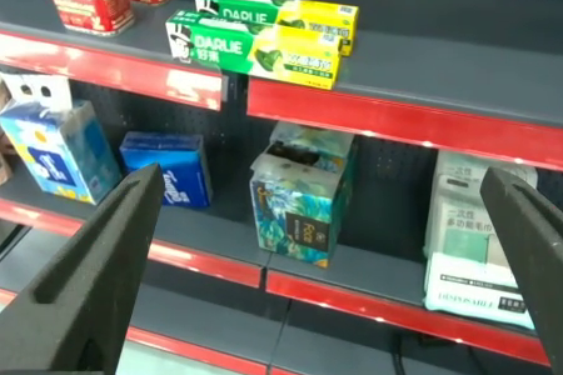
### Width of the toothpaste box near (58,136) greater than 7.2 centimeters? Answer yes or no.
Yes

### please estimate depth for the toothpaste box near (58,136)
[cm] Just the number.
67.2

